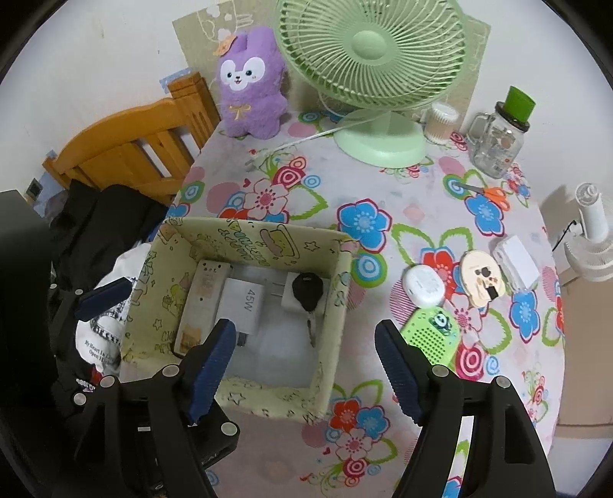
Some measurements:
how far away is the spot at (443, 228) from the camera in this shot Approximately 0.293 m
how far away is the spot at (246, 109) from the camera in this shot Approximately 0.344 m
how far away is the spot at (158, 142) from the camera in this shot Approximately 0.489 m
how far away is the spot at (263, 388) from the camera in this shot Approximately 0.180 m
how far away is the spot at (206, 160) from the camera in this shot Approximately 0.396 m
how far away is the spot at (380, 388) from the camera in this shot Approximately 0.222 m
